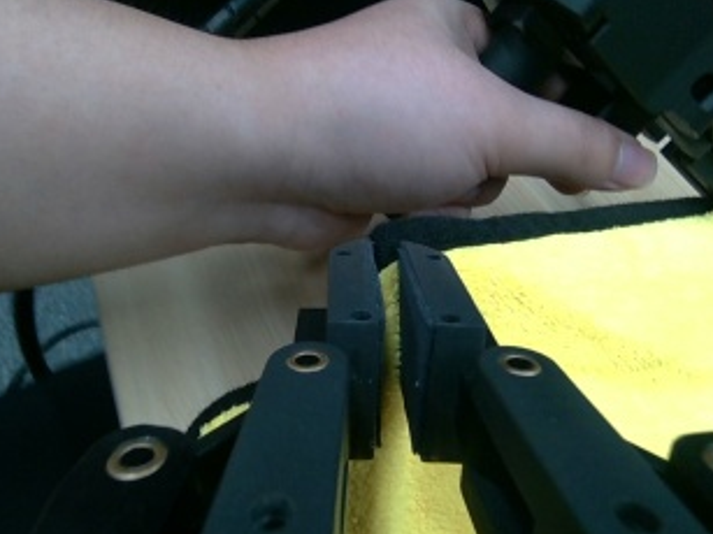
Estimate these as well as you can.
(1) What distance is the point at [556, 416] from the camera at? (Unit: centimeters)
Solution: It's about 6.0 centimetres away.
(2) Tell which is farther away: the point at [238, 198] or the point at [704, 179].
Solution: The point at [704, 179] is the farther one.
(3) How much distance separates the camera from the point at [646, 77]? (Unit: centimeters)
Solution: Approximately 14.5 centimetres.
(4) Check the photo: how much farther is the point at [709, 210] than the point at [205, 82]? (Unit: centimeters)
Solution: Looks like 8.9 centimetres.
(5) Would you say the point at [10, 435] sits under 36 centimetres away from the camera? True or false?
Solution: true
